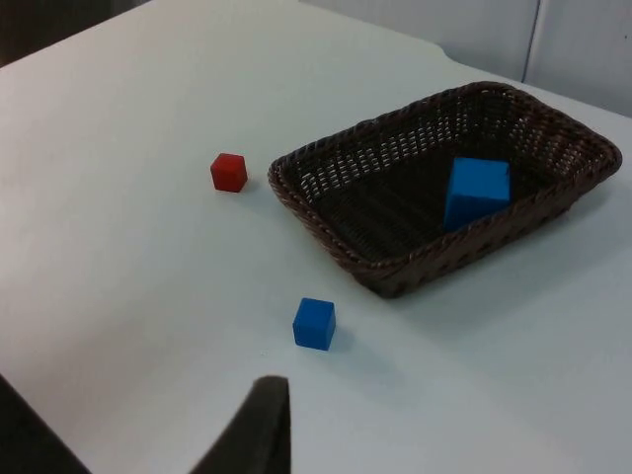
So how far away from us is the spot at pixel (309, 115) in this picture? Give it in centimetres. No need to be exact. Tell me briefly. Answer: The range from the camera to the spot at pixel (309, 115) is 76 centimetres.
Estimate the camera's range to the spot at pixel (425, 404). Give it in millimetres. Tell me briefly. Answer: From the lens, the spot at pixel (425, 404) is about 463 millimetres away.
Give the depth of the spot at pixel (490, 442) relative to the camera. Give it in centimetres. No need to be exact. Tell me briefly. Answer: The z-distance from the camera to the spot at pixel (490, 442) is 44 centimetres.
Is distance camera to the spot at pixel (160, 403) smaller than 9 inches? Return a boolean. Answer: false
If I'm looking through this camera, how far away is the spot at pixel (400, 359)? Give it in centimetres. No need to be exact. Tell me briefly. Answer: In this image, the depth of the spot at pixel (400, 359) is roughly 49 centimetres.
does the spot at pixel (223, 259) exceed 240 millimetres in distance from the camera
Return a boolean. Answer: true
